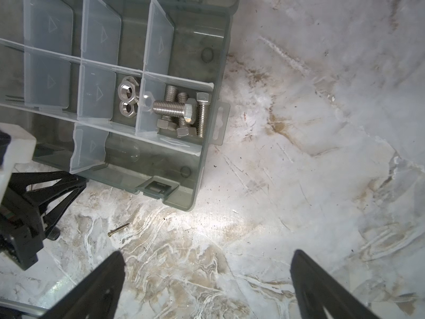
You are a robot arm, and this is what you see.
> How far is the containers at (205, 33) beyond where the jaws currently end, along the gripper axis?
19.3 centimetres
